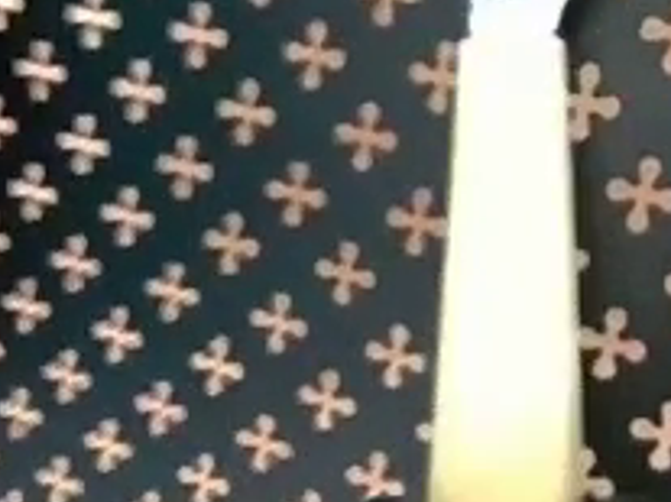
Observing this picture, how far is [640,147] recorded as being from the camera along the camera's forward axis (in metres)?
0.105

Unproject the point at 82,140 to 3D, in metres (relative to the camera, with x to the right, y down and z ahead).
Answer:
(-0.033, -0.014, 0.140)

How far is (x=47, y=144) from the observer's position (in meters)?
0.143

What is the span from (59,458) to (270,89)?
62mm

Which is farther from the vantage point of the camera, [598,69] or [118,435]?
[118,435]

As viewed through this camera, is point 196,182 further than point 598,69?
Yes

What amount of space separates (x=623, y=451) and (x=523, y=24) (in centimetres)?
4.6

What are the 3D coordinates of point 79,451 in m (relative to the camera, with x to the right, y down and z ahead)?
(-0.036, 0.028, 0.147)

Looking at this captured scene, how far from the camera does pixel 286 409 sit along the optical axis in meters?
0.130

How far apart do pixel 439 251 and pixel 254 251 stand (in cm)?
2.4

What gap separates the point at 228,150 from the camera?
0.130 metres

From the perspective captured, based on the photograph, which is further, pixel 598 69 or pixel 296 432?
pixel 296 432

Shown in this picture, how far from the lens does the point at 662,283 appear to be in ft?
0.346

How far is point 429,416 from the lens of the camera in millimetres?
120

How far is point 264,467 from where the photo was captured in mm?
132

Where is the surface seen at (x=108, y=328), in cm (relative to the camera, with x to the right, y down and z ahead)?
(-3.0, 1.1, 14.2)

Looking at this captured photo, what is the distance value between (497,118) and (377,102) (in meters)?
0.016

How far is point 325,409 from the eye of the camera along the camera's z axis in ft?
0.416

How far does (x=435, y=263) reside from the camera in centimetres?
11.8

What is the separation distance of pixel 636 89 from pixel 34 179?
0.081 metres

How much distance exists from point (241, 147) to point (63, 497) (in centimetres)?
5.9
